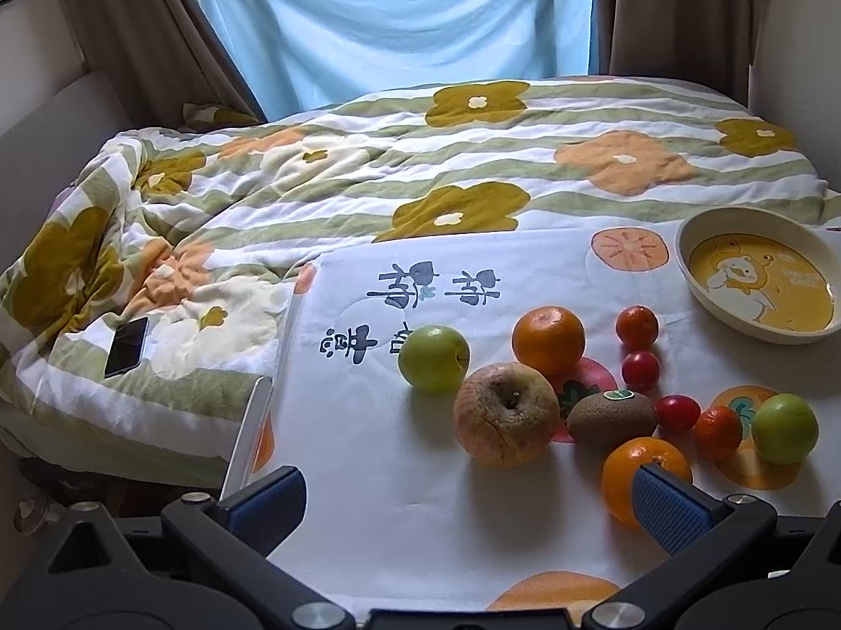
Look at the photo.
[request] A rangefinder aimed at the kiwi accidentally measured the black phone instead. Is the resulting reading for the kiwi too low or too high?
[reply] too high
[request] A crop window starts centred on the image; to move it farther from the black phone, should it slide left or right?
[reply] right
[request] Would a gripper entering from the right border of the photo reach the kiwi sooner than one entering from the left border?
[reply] yes
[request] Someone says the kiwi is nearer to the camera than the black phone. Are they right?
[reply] yes
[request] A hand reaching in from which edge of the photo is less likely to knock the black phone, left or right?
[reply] right
